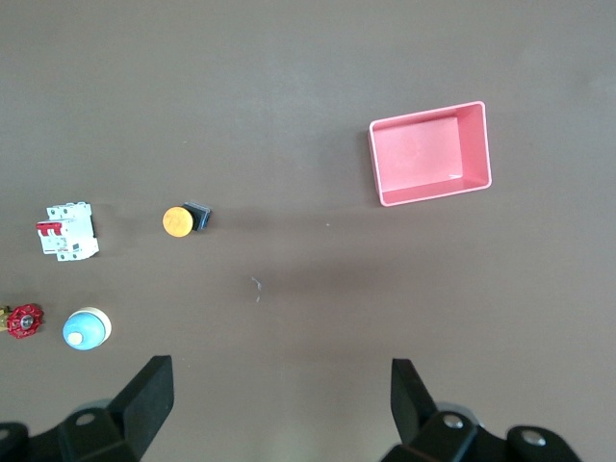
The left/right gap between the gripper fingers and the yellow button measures 0.15 metres to the left.
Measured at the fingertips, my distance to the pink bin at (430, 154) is 0.45 metres.
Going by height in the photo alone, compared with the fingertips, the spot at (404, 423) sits lower.
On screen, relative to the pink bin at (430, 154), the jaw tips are lower.
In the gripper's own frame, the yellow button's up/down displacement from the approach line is 0.04 metres up.
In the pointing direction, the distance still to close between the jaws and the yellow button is 0.32 metres.
